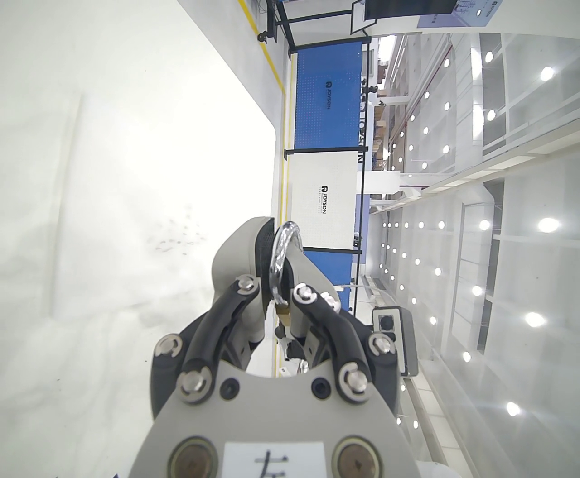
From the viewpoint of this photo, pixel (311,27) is 108.5 in away.
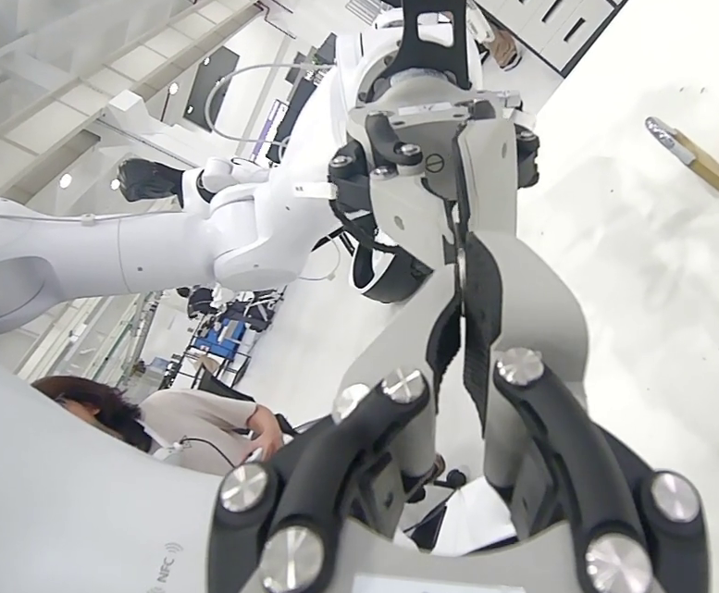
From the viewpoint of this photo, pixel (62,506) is 14.6 in away.
